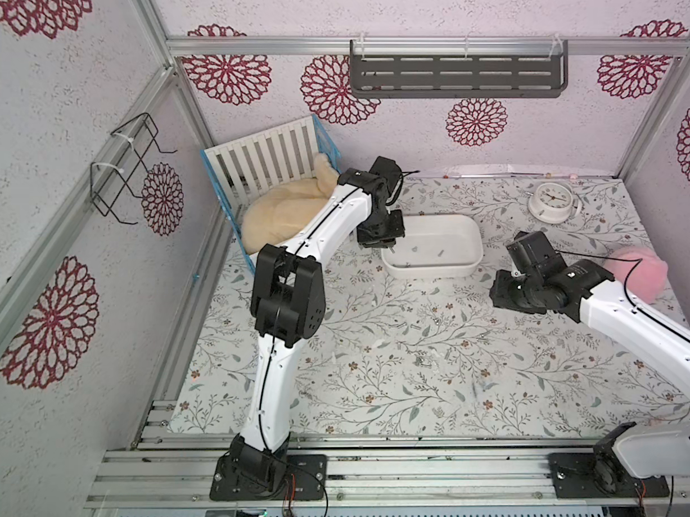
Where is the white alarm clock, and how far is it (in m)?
(551, 202), 1.129 m
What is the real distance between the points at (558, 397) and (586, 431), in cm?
7.5
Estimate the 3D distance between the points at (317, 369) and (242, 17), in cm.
77.8
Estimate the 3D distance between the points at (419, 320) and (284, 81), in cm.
66.7
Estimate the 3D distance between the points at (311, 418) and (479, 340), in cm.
38.3
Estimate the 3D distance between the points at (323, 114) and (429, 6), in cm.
38.9
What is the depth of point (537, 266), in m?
0.641
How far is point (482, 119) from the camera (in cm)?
115.1
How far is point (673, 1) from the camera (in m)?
0.898
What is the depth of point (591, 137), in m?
1.177
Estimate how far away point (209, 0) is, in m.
0.885
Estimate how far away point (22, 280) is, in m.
0.592
